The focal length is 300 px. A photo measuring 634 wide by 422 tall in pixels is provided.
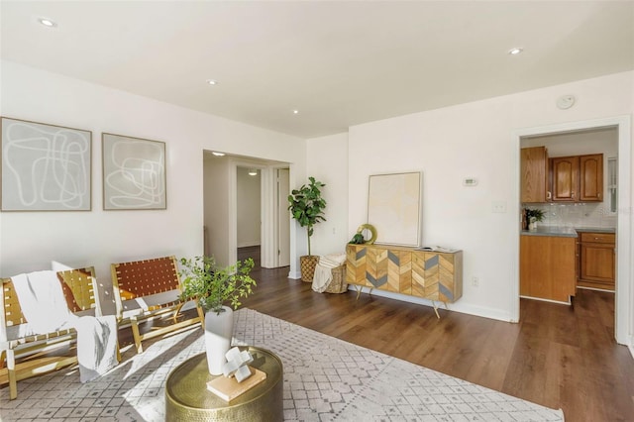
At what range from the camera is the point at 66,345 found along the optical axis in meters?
3.02

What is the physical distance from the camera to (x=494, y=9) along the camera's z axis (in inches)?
79.6

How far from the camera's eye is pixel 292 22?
2164 mm

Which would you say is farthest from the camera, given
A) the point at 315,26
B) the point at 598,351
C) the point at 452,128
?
the point at 452,128

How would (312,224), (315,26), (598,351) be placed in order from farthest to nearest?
(312,224) > (598,351) > (315,26)

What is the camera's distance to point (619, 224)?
9.78 ft

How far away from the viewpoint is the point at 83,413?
200 cm

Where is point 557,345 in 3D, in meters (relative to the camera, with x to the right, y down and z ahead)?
(2.34, 1.31, 2.95)

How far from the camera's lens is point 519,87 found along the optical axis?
3.36 m

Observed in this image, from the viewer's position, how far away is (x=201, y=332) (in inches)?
131

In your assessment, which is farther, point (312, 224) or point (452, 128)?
point (312, 224)

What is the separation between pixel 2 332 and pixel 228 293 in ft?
6.86

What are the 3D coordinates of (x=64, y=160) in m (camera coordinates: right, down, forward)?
(-2.51, -0.50, 3.01)

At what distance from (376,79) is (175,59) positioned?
1941 mm

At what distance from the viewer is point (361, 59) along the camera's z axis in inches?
107

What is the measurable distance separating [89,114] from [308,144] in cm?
357

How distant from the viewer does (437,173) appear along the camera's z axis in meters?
4.15

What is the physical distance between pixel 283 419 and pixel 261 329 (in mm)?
1529

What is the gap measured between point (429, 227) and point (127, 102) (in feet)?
13.5

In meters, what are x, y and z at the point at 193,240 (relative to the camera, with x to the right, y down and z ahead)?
(-1.69, 0.40, 4.14)

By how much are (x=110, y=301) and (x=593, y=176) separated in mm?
7337

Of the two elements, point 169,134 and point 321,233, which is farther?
point 321,233

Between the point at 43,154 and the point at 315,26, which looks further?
the point at 43,154
